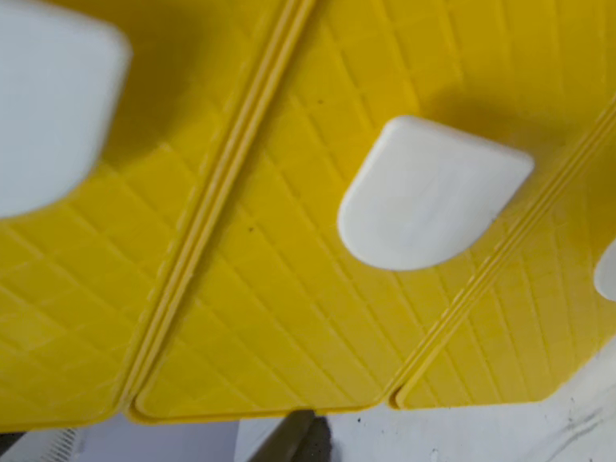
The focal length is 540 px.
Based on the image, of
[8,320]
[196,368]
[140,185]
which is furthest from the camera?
[196,368]

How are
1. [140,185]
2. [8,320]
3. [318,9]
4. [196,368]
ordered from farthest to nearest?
[196,368] → [8,320] → [140,185] → [318,9]

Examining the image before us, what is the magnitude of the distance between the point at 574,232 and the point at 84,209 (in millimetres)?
112

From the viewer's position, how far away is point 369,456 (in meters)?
0.352

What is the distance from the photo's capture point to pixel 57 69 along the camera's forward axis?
0.084 m

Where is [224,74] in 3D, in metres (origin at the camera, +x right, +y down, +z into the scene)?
(-0.013, -0.025, 0.096)

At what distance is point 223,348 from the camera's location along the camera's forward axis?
154mm

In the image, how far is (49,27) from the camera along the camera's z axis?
8.0 centimetres

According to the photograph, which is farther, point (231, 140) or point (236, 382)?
point (236, 382)

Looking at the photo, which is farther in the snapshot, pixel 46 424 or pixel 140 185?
pixel 46 424

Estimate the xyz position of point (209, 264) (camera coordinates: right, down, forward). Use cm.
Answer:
(-1.9, 0.6, 13.2)

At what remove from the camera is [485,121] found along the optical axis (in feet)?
0.353

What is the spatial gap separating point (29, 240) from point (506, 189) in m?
0.090

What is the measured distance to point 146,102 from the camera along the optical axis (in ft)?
0.325

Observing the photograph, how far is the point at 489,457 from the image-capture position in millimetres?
248

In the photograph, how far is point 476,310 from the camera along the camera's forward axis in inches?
6.21

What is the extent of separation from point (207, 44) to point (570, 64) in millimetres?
69

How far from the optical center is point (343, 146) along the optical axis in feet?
0.361

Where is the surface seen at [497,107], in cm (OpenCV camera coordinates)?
(3.8, -2.3, 10.5)

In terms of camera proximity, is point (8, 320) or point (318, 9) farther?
point (8, 320)

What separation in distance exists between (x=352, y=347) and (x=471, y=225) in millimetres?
58

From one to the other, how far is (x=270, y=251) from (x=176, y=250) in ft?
0.060

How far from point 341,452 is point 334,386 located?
0.230 metres
